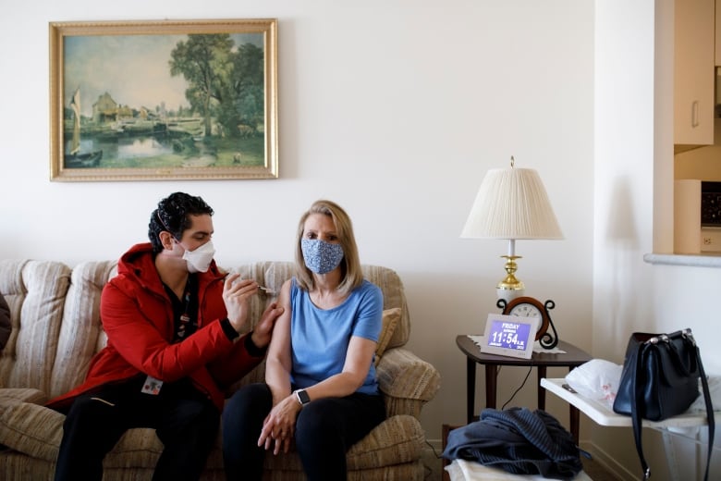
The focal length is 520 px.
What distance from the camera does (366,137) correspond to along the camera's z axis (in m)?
2.45

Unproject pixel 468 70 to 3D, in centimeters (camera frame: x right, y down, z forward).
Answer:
(51, -80, 245)

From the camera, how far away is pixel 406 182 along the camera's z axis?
2.45 m

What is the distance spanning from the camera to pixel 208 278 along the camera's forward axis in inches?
74.8

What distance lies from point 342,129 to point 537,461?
1685mm

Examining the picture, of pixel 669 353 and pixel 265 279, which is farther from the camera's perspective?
pixel 265 279

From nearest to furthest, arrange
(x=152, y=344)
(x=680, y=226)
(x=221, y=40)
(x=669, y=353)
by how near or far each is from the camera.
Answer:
(x=669, y=353), (x=152, y=344), (x=680, y=226), (x=221, y=40)

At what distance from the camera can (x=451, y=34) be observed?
245 centimetres

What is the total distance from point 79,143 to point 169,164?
1.43 ft

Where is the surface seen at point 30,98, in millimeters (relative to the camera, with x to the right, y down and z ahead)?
(-1575, -676, 2467)

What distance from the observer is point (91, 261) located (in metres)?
2.33

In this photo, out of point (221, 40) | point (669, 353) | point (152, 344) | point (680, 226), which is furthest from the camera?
point (221, 40)

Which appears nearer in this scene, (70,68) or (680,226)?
(680,226)

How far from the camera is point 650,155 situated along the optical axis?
198 centimetres

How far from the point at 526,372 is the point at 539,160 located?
1014 mm

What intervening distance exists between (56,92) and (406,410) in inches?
84.4

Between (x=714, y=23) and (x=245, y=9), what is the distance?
84.2 inches

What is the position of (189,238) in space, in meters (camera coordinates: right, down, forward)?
(-0.60, -0.01, 1.80)

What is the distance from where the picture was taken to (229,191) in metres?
2.46

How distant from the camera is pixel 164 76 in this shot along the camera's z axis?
96.0 inches

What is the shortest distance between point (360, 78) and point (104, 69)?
3.96 ft

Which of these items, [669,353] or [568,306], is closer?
[669,353]

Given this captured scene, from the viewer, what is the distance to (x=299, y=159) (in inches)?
96.7
